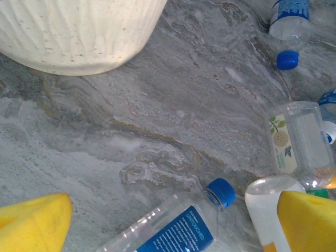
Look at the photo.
how far ahead of the gripper tips is the blue-capped bottle at x=183, y=234 along its axis
Roughly is fine.
=> 6 centimetres
For alignment with the blue-capped bottle at x=183, y=234, how much vertical motion in the tool frame does the gripper need? Roughly is fine.
=> down: 9 centimetres
My fingers vs the blue-capped bottle at x=183, y=234: how far apart, left to right? Roughly is fine.
=> right: 1 centimetre
